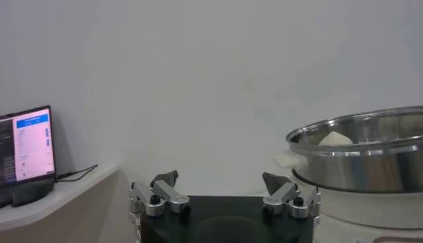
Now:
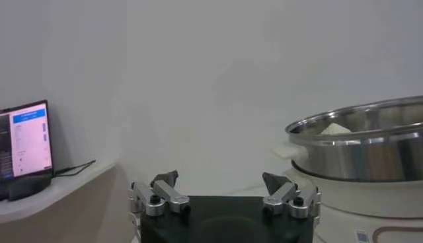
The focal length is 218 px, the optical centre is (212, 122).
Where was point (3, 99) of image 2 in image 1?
[7, 104]
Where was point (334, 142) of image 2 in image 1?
[333, 153]
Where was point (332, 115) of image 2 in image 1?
[331, 123]
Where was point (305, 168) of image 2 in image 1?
[305, 177]
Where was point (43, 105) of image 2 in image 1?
[47, 110]
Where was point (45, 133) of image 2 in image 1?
[48, 138]
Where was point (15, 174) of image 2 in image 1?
[18, 179]
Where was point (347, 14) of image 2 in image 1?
[347, 22]
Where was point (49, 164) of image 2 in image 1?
[52, 169]
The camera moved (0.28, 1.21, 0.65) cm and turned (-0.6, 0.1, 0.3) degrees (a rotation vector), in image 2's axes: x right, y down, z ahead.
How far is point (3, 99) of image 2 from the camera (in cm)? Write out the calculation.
In image 1: (7, 104)
Lens distortion: small
Corrected for the turn = (7, 104) rotated by (0.6, -0.1, -0.3) degrees = (6, 103)
Parallax in y = 103 - 99 = 4 px, too small to triangulate
Depth ~ 75.2 cm
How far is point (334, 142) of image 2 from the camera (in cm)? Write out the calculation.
In image 1: (333, 153)
Lens distortion: small
Corrected for the turn = (333, 153) rotated by (0.6, -0.1, -0.3) degrees = (332, 150)
Parallax in y = 150 - 142 = 8 px, too small to triangulate
Depth ~ 31.7 cm
